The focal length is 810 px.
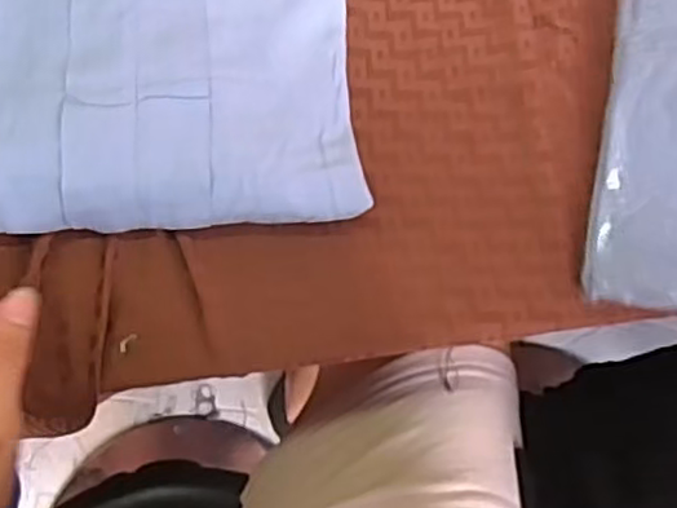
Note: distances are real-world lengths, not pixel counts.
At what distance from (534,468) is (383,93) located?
260 millimetres

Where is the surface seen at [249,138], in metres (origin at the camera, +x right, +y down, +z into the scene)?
(-0.049, -0.062, 0.430)

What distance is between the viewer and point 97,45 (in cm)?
42.3

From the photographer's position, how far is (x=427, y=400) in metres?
0.559

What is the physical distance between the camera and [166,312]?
0.444 meters

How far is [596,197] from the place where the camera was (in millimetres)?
492

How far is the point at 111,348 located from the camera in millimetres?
437

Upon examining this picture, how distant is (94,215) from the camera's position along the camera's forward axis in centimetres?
41.7

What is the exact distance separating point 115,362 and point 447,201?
212 millimetres

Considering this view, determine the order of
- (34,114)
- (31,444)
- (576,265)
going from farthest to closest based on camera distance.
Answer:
1. (31,444)
2. (576,265)
3. (34,114)

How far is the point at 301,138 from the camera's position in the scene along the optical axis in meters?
0.444

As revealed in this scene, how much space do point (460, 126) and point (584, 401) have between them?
19.9 cm

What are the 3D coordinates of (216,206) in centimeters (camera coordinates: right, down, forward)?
(-6.6, -2.6, 42.6)

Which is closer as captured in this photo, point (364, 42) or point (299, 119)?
point (299, 119)

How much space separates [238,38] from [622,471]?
345mm

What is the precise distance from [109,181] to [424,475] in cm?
27.1

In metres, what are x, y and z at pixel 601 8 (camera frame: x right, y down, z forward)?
(0.162, -0.157, 0.530)

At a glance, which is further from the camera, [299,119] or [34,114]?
[299,119]

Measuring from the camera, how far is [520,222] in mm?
495

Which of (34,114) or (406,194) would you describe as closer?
(34,114)

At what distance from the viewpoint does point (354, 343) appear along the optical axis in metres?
0.465

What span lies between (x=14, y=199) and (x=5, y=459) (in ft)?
0.439

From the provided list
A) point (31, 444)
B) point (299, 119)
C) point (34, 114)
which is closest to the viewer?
point (34, 114)
